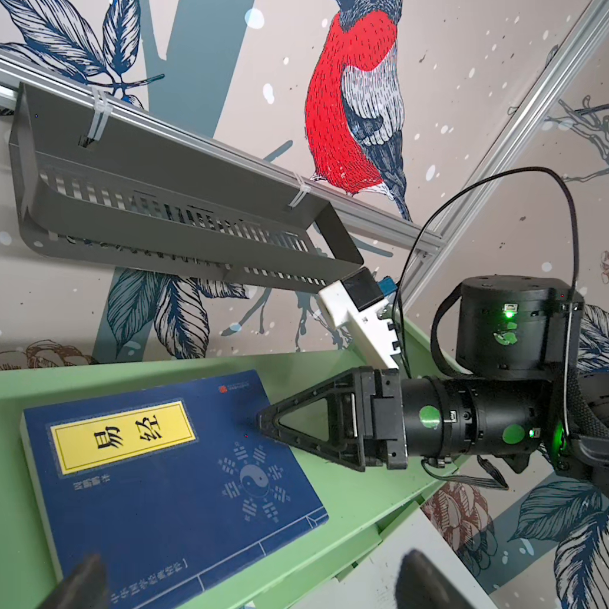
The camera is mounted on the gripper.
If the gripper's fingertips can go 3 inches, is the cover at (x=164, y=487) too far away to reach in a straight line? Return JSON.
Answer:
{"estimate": true}
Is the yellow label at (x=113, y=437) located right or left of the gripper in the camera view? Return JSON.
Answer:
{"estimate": "left"}
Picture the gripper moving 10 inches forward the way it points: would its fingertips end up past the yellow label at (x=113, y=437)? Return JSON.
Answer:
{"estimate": true}
